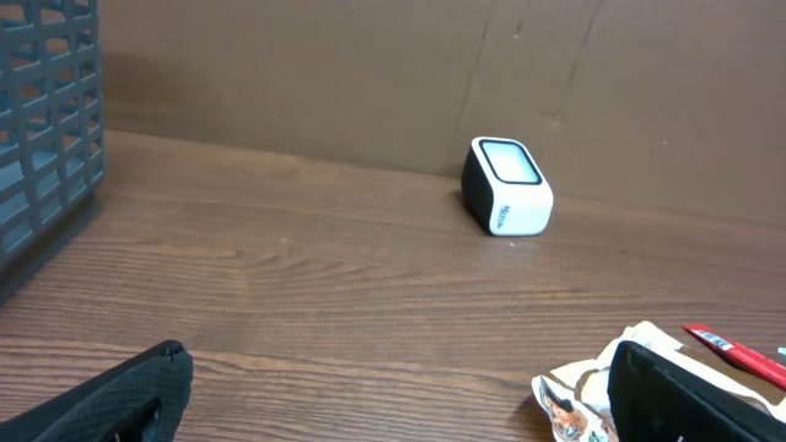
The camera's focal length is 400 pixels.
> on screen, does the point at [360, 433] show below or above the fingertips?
In the camera image, the point at [360, 433] is below the fingertips.
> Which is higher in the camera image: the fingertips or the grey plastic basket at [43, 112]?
In the camera image, the grey plastic basket at [43, 112] appears higher than the fingertips.
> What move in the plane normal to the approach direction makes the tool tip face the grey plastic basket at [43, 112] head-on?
To line the gripper up with the grey plastic basket at [43, 112], it should move 0.249 metres left and 0.019 metres up.
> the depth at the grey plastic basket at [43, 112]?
From the viewpoint of this photo, the grey plastic basket at [43, 112] is 0.280 metres away.
